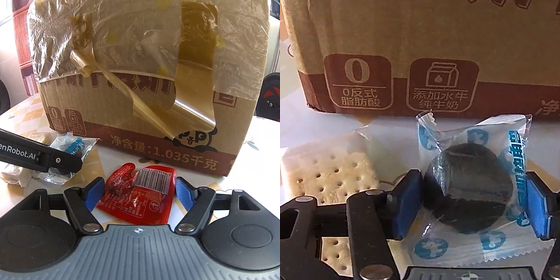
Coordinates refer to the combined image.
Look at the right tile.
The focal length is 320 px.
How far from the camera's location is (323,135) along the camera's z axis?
0.189 m

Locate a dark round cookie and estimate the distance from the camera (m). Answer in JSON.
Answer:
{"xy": [472, 189], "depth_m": 0.140}

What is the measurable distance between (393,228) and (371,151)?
8.8cm

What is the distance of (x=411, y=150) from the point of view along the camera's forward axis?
0.188m

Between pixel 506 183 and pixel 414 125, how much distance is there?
0.075 meters

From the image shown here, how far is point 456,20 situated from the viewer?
133mm

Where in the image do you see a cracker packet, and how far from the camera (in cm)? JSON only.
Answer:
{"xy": [326, 177], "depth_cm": 15.3}

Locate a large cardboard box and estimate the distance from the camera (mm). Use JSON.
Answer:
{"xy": [498, 53], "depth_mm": 149}

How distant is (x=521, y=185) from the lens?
13.9cm

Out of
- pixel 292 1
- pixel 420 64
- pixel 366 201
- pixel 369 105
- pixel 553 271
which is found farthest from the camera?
pixel 369 105

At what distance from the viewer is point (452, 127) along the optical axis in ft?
0.645

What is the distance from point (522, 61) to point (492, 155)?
51 mm

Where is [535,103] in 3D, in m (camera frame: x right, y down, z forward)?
(0.069, -0.021, 0.181)

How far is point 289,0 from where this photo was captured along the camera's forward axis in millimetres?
124

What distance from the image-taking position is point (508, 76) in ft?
0.535

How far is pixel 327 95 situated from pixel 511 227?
0.396 feet

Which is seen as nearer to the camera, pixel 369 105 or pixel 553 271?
pixel 553 271

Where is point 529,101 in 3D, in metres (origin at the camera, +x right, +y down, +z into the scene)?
(0.064, -0.022, 0.180)

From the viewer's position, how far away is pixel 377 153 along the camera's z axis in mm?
185

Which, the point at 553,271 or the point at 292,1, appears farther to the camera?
the point at 292,1
